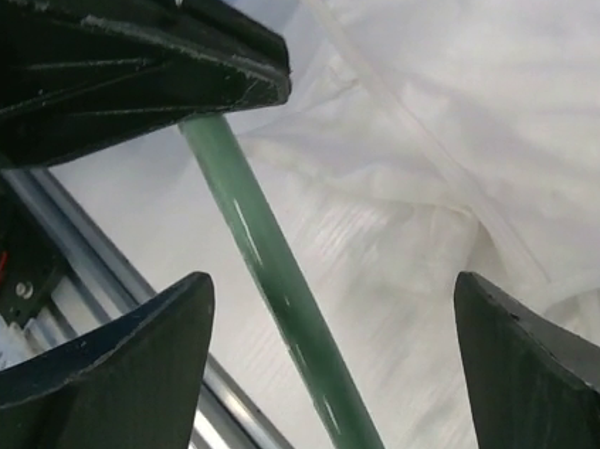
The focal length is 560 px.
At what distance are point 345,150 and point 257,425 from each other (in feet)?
0.562

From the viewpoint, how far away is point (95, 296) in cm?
43.1

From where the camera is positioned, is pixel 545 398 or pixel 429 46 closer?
pixel 545 398

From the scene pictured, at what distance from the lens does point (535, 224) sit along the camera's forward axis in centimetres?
24.3

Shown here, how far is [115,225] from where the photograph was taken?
439mm

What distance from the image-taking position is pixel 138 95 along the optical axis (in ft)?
0.500

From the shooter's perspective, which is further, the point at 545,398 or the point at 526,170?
the point at 526,170

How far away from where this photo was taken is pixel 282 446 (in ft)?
1.047

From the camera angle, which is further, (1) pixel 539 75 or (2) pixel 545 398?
(1) pixel 539 75

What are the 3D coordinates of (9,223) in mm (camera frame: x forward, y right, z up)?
(486, -243, 2)

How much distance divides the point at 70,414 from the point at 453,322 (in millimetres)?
236

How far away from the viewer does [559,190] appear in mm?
239

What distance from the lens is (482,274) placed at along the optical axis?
270 mm

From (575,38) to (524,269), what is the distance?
122 mm

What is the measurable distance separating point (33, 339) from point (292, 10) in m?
0.323

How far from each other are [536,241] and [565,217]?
16 millimetres

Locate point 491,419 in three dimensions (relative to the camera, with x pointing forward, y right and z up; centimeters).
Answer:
(11.2, 3.9, -4.0)

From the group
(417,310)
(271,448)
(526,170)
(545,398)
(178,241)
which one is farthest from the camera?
(178,241)

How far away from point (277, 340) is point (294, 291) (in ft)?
0.612

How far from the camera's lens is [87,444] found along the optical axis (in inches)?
3.05

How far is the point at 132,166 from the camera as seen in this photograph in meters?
0.444

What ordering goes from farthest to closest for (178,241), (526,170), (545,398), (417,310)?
1. (178,241)
2. (417,310)
3. (526,170)
4. (545,398)

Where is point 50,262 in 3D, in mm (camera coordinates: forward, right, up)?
(452, -195, -30)
